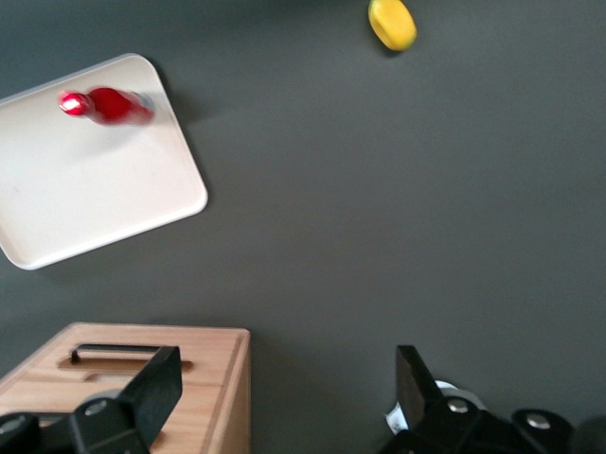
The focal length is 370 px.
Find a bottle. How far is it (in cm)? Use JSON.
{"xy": [108, 106], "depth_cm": 44.8}
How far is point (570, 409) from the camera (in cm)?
73.8
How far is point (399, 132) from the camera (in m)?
0.58
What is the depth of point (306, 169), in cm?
58.9
